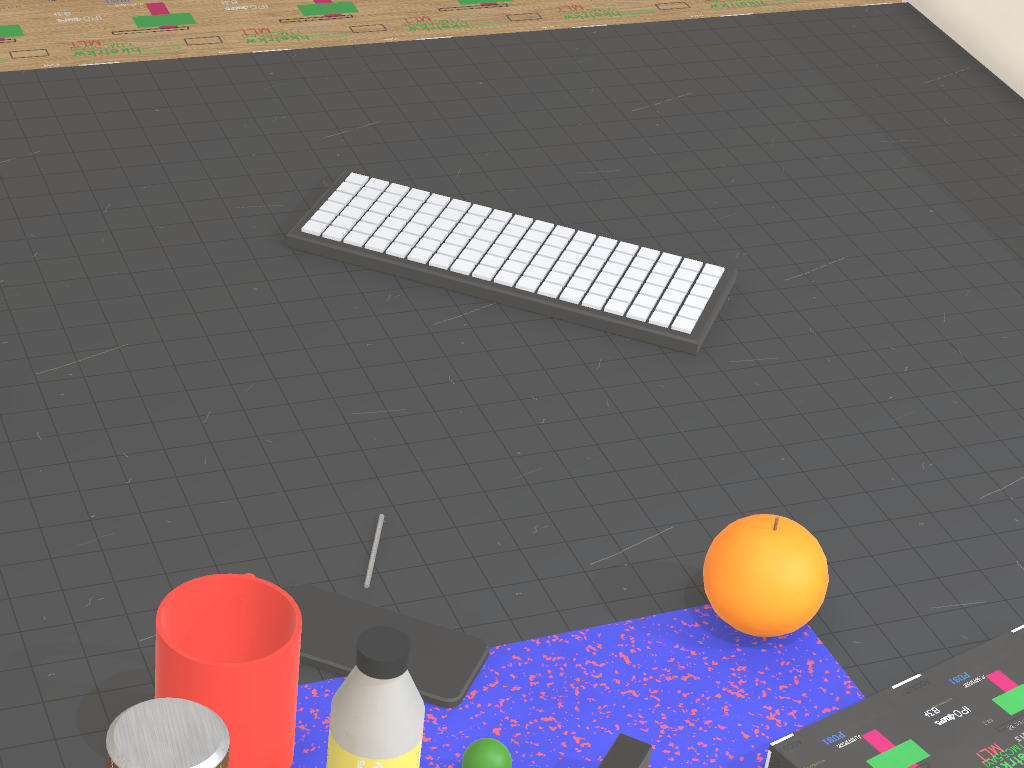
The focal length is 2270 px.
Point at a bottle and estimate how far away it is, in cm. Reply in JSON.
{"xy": [377, 707], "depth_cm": 125.7}
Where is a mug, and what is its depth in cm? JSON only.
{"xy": [234, 635], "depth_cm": 139.3}
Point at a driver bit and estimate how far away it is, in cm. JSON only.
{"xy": [374, 551], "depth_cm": 156.8}
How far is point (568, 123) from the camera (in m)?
2.15
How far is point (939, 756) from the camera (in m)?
1.42
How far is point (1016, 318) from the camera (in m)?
1.93
